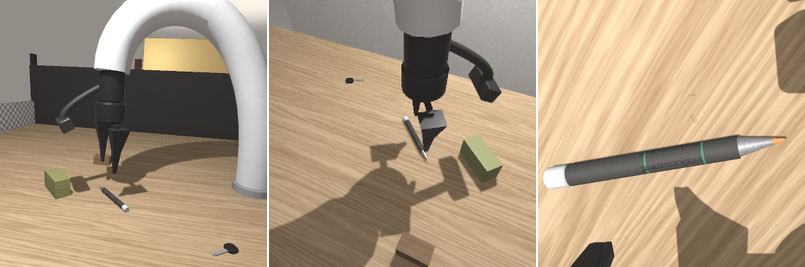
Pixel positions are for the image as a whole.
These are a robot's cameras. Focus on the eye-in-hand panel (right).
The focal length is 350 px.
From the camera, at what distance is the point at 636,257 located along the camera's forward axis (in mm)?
212

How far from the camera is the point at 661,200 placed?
19.1 cm

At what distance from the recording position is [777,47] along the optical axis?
144mm

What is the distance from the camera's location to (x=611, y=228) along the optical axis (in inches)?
8.08

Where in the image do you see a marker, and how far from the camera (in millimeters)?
(654, 161), 168 millimeters

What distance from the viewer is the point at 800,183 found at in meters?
0.172

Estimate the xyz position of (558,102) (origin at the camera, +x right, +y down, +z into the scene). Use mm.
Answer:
(-52, -15, 175)

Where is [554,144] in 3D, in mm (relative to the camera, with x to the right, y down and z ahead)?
(-58, 6, 186)

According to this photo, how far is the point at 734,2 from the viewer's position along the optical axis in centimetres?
14.0

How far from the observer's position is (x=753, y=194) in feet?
0.590

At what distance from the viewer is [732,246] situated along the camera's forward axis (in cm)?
19.8

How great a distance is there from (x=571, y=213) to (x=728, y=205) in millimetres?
87
